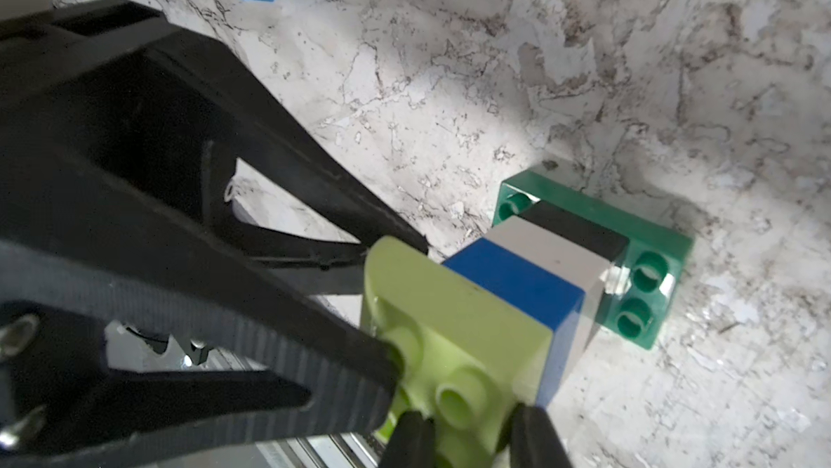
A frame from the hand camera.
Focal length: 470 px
Tell me which way, left or right, the TCP should go for the green brick near (632, 313).
Answer:
right
Moving forward 110 millimeters along where it's aimed, does the hand stay short of the green brick near (632, 313)?
Answer:
no
